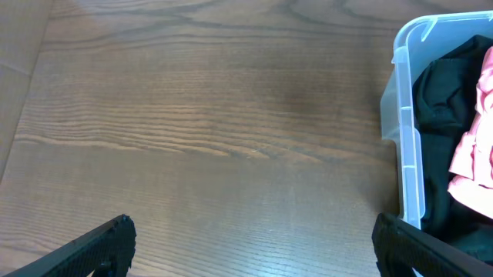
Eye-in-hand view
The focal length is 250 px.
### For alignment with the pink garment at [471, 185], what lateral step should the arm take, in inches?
8.1 to the right

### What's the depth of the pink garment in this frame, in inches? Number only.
8.9

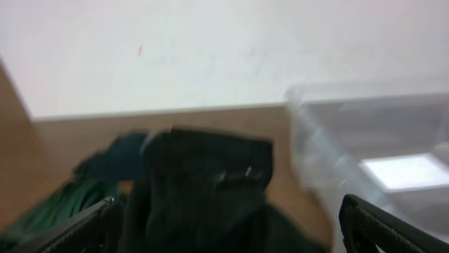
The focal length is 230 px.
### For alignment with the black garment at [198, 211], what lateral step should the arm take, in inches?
1.1 to the left

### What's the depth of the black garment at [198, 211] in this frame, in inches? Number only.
9.5

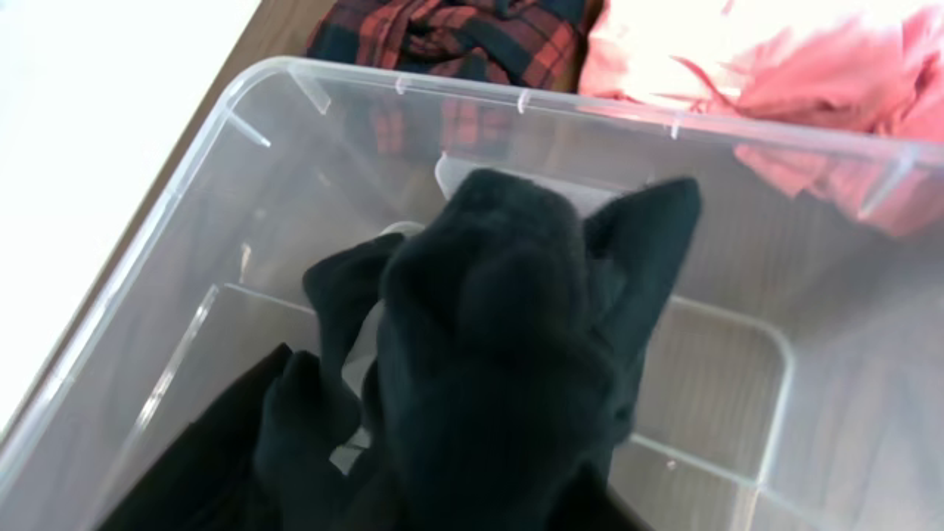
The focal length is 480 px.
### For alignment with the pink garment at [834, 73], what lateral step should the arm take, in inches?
6.8 to the right

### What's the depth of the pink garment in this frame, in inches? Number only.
8.9

